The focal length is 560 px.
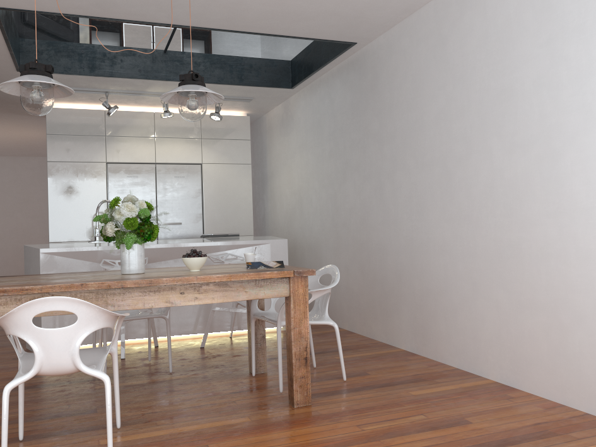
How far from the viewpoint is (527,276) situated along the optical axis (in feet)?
10.2

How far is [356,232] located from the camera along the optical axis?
5.02 m

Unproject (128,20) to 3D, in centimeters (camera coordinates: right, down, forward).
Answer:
(-122, -147, 402)

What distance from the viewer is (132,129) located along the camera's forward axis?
21.8 feet

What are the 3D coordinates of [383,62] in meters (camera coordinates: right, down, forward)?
(0.69, -1.30, 4.50)

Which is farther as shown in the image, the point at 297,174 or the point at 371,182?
the point at 297,174

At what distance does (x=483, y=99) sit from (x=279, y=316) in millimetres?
1795

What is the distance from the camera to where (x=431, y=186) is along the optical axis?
154 inches

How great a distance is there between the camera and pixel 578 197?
9.09 ft

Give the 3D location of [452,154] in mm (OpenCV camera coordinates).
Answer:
(1021, -459, 3695)

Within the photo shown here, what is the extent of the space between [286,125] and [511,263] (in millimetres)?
3942

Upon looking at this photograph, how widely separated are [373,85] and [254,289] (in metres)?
2.44

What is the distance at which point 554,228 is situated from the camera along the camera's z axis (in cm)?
292

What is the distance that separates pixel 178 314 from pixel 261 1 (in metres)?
2.73

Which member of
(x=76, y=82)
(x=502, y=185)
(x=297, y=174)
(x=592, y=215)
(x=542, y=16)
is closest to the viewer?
(x=592, y=215)

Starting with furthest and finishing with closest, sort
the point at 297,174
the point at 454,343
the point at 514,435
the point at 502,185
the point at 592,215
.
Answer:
the point at 297,174 > the point at 454,343 > the point at 502,185 > the point at 592,215 > the point at 514,435

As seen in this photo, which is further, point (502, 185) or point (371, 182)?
point (371, 182)

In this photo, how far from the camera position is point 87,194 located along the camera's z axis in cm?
645

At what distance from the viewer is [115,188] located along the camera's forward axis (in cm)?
657

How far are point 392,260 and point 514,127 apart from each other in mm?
1610

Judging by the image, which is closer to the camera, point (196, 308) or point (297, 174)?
point (196, 308)

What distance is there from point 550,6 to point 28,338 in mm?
2953

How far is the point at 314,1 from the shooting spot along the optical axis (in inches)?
150
